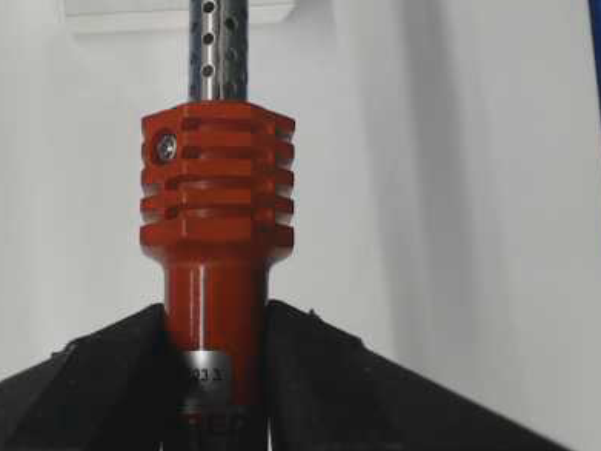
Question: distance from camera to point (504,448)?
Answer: roughly 8 centimeters

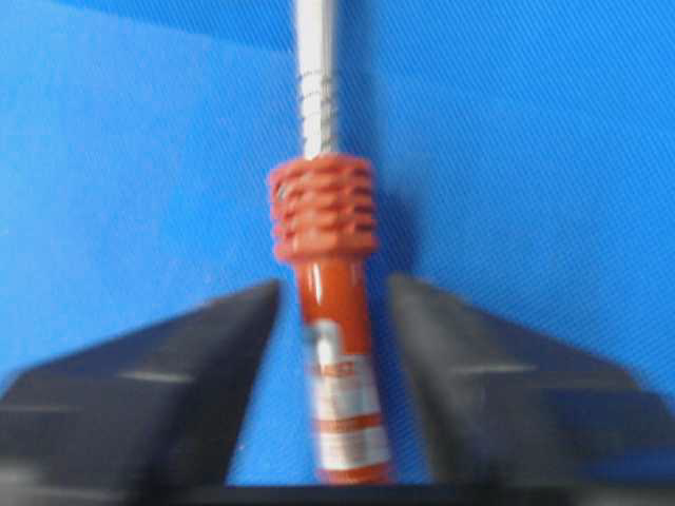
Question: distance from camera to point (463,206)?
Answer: roughly 17 centimeters

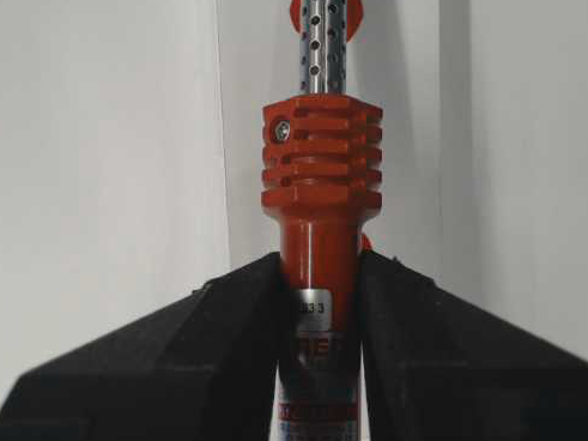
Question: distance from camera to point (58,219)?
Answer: roughly 21 centimeters

